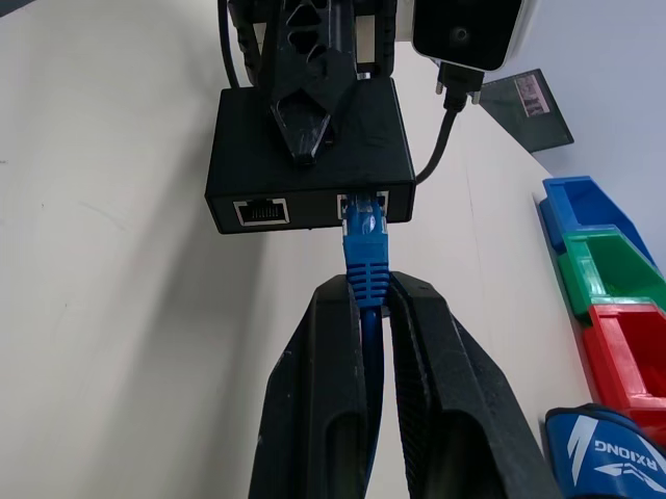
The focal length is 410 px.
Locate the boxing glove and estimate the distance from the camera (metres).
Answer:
[613,453], 0.276 metres

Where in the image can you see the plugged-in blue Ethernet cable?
(364,251)

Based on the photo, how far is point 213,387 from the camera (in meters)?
0.177

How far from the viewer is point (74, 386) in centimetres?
14.5

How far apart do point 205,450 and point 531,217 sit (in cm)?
54.3

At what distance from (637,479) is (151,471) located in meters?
0.297

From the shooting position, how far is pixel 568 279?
1.698 feet

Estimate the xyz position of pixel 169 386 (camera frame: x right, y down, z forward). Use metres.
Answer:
(-0.064, 0.056, 0.166)

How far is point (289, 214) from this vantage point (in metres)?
0.118

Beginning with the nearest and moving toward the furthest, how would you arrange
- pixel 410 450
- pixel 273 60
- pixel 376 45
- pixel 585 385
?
pixel 410 450
pixel 273 60
pixel 376 45
pixel 585 385

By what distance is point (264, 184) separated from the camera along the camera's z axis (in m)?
0.109

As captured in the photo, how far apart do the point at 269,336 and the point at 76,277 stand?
0.291 ft

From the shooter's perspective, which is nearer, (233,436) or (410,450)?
(410,450)

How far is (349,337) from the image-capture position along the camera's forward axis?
0.069 m

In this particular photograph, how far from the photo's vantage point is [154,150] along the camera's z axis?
21.5cm

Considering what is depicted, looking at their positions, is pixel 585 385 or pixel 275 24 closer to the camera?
pixel 275 24

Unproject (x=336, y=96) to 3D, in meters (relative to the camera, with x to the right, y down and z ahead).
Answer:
(0.002, -0.040, 0.106)

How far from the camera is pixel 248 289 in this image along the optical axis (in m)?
0.211

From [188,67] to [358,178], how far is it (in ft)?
0.679
